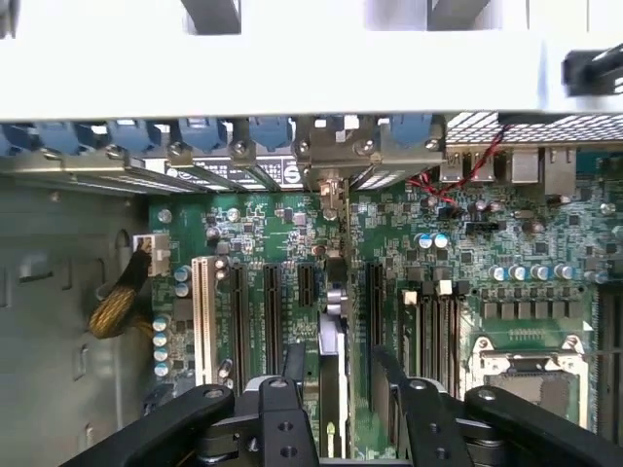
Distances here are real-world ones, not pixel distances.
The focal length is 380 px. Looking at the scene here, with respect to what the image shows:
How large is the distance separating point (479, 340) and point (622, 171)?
0.134m

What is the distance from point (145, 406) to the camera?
216 millimetres

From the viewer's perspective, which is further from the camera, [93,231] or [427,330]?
[427,330]

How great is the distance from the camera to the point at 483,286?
23.4 cm

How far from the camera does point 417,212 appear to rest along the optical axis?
232 mm

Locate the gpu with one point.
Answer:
(331, 321)

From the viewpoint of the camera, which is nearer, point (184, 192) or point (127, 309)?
point (127, 309)

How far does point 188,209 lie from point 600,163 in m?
0.250

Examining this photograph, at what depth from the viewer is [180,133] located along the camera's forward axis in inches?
4.73

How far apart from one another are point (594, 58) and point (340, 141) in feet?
0.218

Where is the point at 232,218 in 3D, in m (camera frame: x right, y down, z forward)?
(-0.048, -0.012, 0.232)

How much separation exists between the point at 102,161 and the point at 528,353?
0.802 ft

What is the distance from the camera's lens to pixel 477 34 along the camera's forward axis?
0.260 ft

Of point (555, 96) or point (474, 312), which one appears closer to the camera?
point (555, 96)

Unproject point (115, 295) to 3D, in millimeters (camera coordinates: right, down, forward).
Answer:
(-86, 25, 167)

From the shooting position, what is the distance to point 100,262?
195 millimetres

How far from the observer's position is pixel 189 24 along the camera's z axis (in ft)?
0.782

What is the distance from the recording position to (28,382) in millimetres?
144
